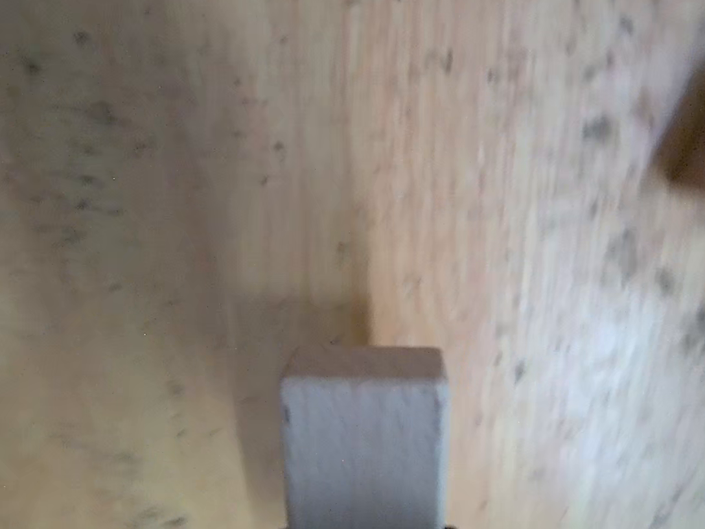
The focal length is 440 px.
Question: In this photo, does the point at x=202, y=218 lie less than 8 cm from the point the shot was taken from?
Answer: no

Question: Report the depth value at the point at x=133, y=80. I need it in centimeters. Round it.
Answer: 10 cm

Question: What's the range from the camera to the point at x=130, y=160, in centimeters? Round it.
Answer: 11 cm

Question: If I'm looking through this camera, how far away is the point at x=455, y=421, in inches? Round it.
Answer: 5 in

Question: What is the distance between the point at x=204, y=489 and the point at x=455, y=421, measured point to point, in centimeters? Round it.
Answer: 8 cm

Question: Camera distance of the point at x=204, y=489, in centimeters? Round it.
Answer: 14 cm

